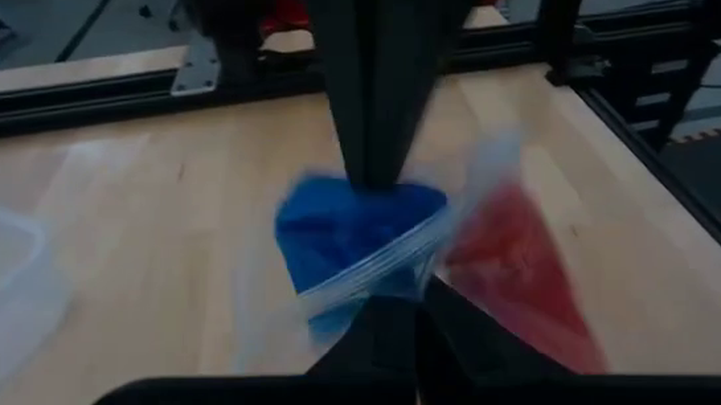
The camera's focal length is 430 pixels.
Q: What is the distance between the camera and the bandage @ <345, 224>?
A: approx. 11.5 cm
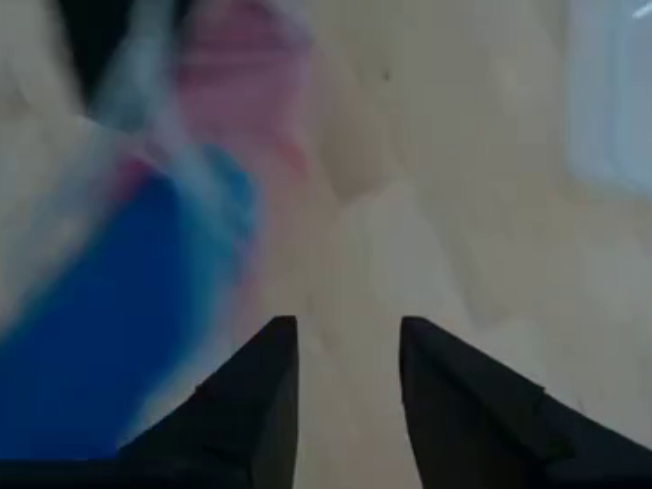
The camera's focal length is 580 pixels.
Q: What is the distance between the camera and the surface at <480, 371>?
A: approx. 8.3 cm
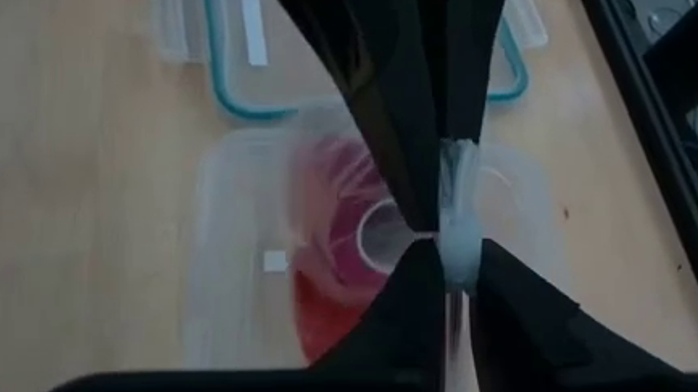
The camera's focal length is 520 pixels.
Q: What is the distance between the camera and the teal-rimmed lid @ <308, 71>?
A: approx. 36.5 cm
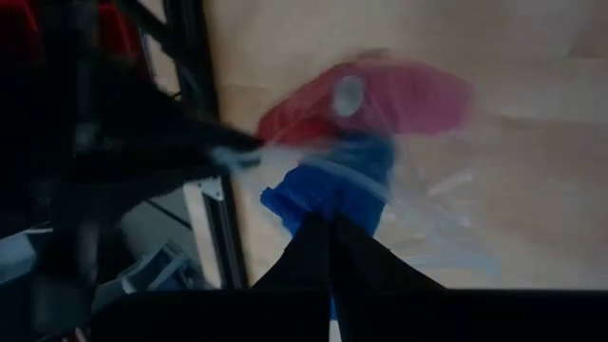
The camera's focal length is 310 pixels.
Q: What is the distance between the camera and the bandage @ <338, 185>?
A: approx. 12.2 cm
